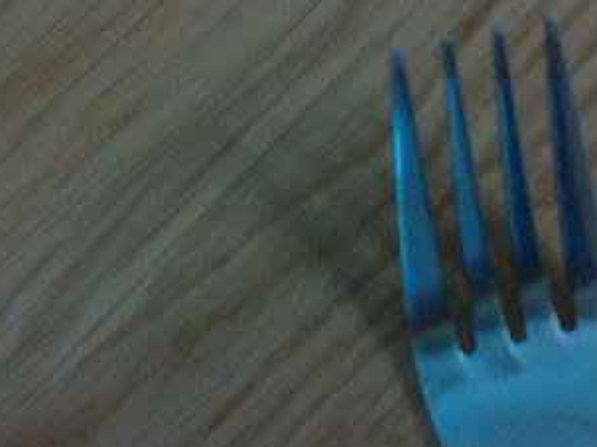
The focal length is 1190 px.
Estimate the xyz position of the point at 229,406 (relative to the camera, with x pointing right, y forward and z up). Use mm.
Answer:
(-9, 154, -24)

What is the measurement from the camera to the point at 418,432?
152mm

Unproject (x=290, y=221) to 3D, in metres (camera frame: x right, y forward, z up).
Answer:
(-0.001, 0.160, 0.000)

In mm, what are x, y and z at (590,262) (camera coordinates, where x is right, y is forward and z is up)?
(38, 154, -5)

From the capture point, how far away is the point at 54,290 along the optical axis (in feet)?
0.520

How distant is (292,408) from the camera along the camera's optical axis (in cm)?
15.3

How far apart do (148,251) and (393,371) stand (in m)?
0.036

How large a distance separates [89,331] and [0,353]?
12 millimetres

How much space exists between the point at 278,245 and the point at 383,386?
24 mm

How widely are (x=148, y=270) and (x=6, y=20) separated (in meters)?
0.042

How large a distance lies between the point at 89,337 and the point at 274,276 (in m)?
0.026

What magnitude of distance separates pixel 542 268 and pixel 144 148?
0.056m

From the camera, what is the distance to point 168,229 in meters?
0.160

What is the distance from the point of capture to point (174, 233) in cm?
16.0

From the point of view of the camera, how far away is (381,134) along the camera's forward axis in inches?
6.44

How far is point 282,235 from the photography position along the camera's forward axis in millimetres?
160

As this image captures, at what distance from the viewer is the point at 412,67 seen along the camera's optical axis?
166 millimetres

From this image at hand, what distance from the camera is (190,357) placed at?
156 millimetres
